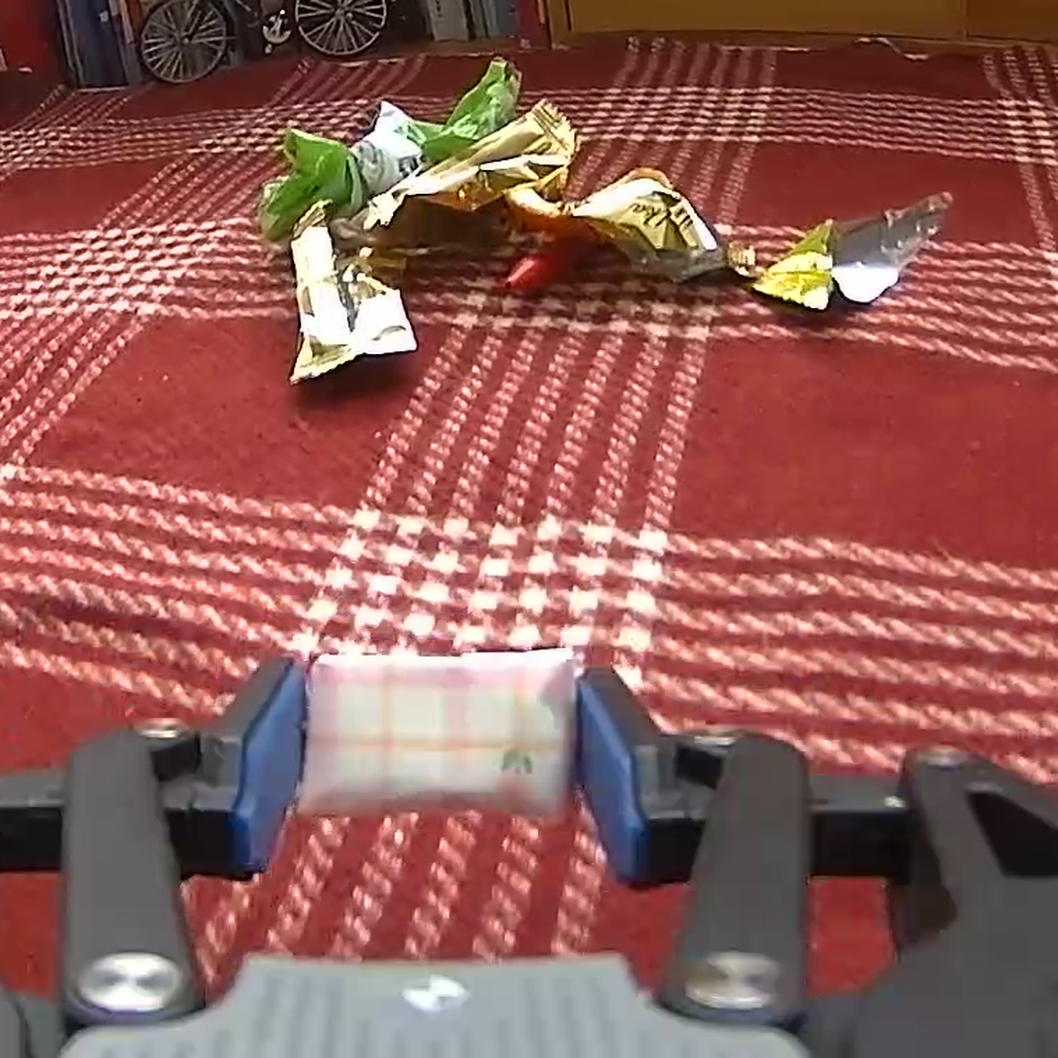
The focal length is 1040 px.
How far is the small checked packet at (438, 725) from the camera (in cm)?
14.1
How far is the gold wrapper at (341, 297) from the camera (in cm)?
34.3
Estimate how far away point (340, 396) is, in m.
0.33
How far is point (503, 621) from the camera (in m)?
0.24
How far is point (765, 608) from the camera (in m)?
0.23
